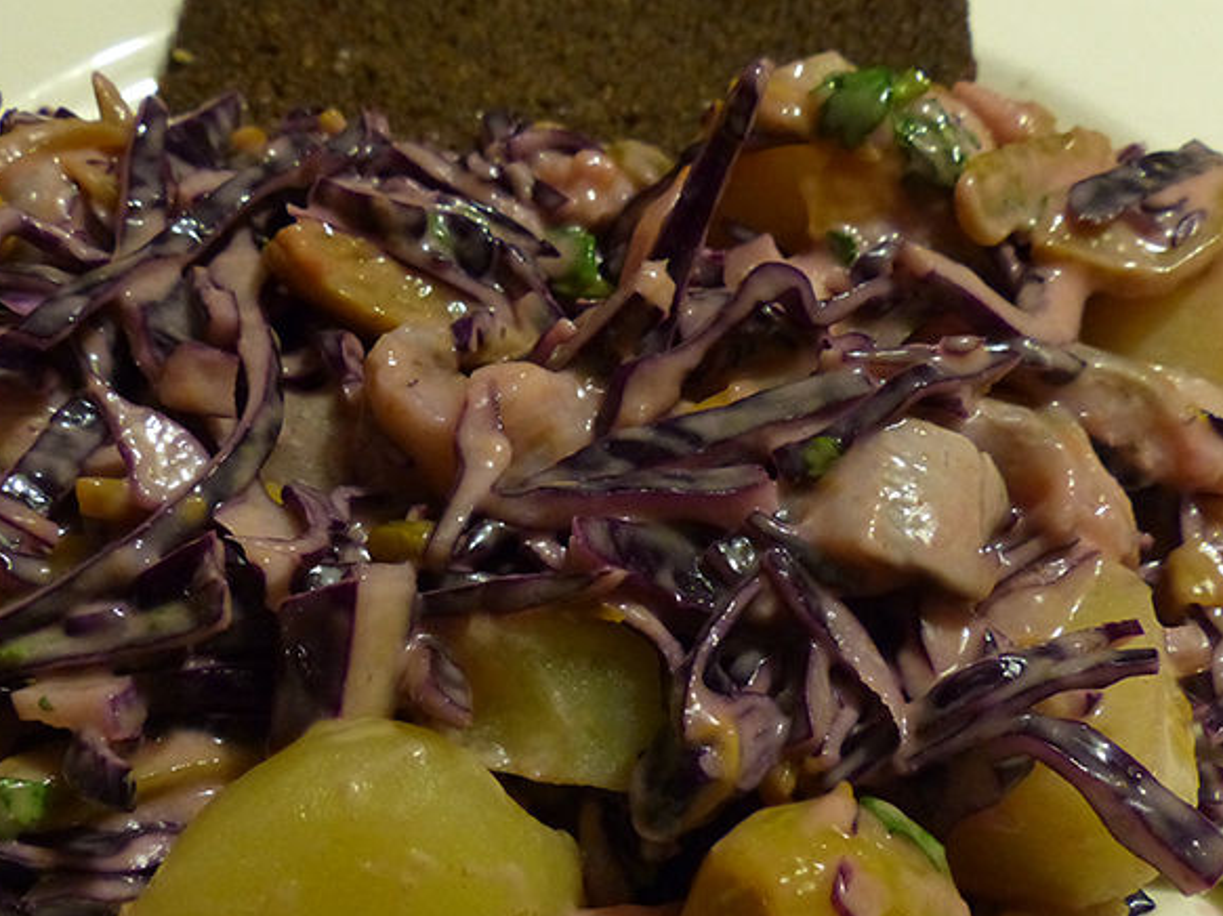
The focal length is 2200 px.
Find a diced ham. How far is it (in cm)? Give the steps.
Position in the image: (908, 509)
Endpoints: (801, 505), (1007, 513)
Apparent span = sqrt((1007 - 801)^2 + (513 - 505)^2) = 206 px
Real span: about 2.1 cm
Distance = focal length * real span / apparent span = 2200 * 2.1 / 206 = 22.4 cm
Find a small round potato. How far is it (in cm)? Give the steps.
Position in the image: (366, 900)
Endpoints: (133, 900), (572, 908)
Apparent span = sqrt((572 - 133)^2 + (908 - 900)^2) = 439 px
Real span: about 4.0 cm
Distance = focal length * real span / apparent span = 2200 * 4.0 / 439 = 20.0 cm
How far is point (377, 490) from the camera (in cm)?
24.1
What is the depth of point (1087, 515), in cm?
23.7
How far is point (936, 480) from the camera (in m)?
0.228
